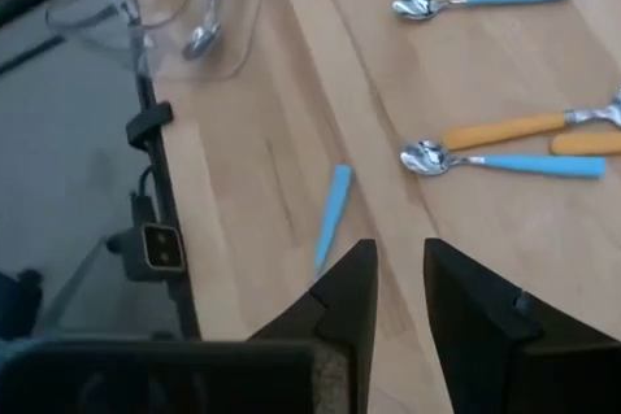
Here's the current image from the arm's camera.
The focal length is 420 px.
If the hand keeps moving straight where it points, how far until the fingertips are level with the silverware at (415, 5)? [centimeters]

33.3 centimeters.

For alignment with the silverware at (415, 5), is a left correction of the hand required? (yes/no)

no

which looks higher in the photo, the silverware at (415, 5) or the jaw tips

The silverware at (415, 5).

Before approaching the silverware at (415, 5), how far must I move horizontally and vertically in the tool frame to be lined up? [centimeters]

Right: 4.3 centimeters; up: 7.4 centimeters.

